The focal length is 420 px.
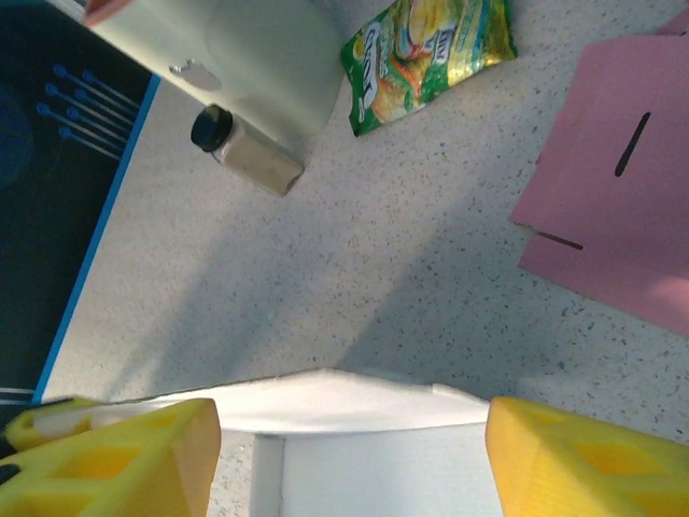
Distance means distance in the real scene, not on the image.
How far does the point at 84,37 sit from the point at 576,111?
0.809 m

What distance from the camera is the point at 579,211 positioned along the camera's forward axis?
0.251m

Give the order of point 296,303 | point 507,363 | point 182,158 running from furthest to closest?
point 182,158 > point 296,303 > point 507,363

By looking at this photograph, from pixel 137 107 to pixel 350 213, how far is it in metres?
0.634

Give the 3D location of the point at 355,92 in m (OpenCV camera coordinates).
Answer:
(0.010, -0.169, 0.416)

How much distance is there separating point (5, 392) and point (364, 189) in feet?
2.249

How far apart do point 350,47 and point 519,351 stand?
1.127 feet

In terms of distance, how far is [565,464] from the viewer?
6.3 centimetres

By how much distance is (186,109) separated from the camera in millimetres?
658

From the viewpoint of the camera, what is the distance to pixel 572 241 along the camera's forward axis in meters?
0.253

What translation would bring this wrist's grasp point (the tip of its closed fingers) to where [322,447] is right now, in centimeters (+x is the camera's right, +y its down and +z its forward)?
(-2.0, 10.7, 22.9)

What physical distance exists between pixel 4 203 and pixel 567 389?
79.6 centimetres

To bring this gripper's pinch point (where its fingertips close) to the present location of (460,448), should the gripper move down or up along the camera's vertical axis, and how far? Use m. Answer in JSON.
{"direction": "down", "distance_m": 0.082}

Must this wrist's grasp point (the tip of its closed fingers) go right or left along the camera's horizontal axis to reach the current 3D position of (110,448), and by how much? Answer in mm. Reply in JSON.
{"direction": "left", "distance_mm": 42}

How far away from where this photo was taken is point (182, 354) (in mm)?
466

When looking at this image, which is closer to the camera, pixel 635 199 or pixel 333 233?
pixel 635 199

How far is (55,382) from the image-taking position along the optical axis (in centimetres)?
63.5

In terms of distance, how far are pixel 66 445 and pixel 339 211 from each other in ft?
1.092

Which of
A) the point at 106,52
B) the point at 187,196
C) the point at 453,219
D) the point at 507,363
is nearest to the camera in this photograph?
the point at 507,363

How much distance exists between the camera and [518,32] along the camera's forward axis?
33.5 cm

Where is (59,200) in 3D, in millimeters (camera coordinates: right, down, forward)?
(-487, -105, 710)

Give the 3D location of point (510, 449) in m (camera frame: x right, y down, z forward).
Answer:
(0.032, 0.036, 0.080)

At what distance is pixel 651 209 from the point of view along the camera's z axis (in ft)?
0.747

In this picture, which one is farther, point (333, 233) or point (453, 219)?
point (333, 233)

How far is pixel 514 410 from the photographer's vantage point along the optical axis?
81mm

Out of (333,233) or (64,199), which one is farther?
(64,199)

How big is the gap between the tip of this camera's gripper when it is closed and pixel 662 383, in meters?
0.205
